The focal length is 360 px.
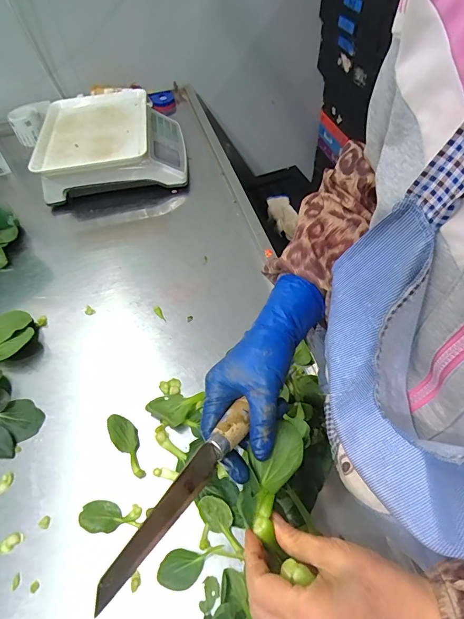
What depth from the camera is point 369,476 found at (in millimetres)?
252

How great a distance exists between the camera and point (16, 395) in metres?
0.474

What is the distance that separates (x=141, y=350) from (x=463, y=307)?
16.15 inches

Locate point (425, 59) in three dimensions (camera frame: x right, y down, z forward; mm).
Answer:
(108, -140, 203)

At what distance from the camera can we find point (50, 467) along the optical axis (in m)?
0.420

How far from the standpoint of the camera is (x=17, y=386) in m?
0.482

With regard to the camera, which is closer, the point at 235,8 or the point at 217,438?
the point at 217,438

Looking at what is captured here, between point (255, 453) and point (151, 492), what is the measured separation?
0.182 m

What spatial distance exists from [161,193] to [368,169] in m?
0.472

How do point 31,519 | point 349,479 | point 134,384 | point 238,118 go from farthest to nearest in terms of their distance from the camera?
point 238,118 > point 134,384 > point 31,519 > point 349,479

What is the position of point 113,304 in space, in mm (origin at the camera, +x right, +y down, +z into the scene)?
(-182, -8, 556)

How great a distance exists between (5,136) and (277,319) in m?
0.930

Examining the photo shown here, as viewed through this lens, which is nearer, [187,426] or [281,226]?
[187,426]

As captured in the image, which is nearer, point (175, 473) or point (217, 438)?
point (217, 438)

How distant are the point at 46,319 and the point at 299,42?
1016 millimetres

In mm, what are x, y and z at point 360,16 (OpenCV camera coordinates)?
(289, -658, 813)

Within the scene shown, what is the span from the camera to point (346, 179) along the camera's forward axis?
1.169 ft

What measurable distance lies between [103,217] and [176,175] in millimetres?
171

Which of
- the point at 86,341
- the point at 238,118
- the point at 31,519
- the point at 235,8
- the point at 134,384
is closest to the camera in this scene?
the point at 31,519

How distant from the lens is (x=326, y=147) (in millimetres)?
1200

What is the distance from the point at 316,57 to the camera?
1060 mm

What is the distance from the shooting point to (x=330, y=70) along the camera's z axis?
3.292 feet

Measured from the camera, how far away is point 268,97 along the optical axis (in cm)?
108.3
